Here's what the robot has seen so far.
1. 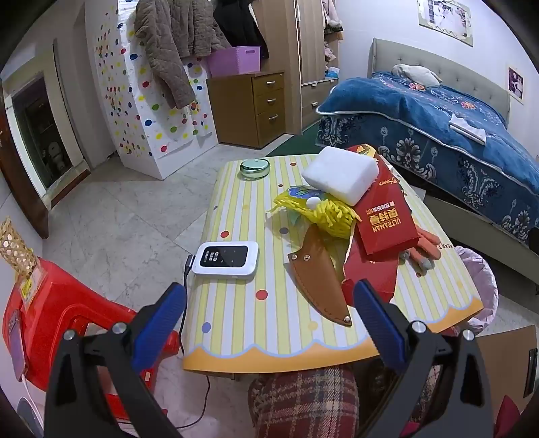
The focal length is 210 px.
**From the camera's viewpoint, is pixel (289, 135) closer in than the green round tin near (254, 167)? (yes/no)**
no

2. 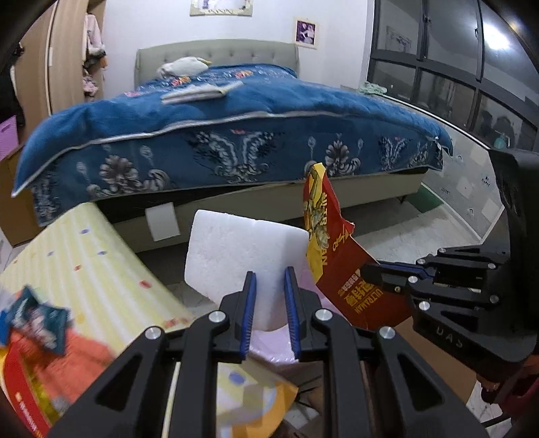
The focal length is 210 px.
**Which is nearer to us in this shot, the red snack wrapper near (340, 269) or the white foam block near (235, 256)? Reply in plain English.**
The white foam block, by the look of it.

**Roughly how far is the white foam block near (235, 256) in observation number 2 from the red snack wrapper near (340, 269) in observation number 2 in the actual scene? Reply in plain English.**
Around 10.1 centimetres.

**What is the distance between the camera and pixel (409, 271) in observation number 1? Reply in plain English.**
Approximately 25.7 centimetres.

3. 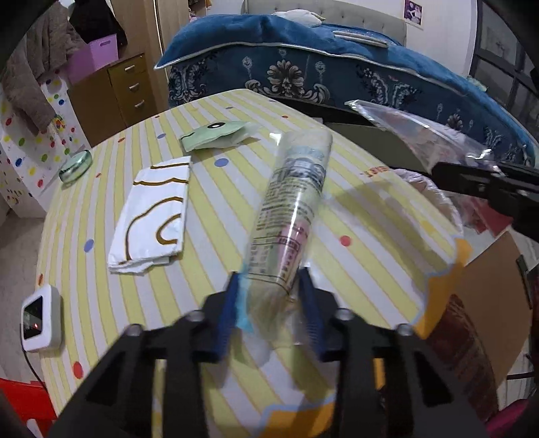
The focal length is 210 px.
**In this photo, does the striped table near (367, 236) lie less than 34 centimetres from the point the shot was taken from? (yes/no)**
yes

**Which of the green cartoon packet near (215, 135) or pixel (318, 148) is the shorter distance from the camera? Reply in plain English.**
That's pixel (318, 148).

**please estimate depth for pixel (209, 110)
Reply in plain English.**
Looks like 30.7 centimetres.

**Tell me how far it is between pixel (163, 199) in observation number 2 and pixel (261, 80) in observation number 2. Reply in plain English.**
I get 155.9 centimetres.

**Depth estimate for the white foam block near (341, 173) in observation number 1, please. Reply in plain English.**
26.2 centimetres.

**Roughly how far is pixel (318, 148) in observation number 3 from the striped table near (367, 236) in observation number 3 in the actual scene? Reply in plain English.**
Straight line: 7.7 centimetres.

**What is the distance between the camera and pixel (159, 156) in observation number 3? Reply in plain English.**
The depth is 22.4 centimetres.

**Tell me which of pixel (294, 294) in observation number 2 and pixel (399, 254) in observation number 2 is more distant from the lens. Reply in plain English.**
Pixel (399, 254) in observation number 2 lies farther out.

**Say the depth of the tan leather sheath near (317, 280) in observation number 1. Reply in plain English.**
Its depth is about 25.0 centimetres.

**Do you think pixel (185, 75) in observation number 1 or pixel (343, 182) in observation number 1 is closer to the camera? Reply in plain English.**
It's pixel (343, 182) in observation number 1.

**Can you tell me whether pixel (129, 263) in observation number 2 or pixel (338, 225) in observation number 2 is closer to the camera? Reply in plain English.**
Pixel (338, 225) in observation number 2 is closer.

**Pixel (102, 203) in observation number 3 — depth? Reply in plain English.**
Looks like 17.8 centimetres.

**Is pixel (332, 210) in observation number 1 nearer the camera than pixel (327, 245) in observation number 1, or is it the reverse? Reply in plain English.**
Pixel (332, 210) in observation number 1 is closer to the camera.

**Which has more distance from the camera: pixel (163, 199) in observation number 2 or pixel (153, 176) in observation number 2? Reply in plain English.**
It would be pixel (163, 199) in observation number 2.

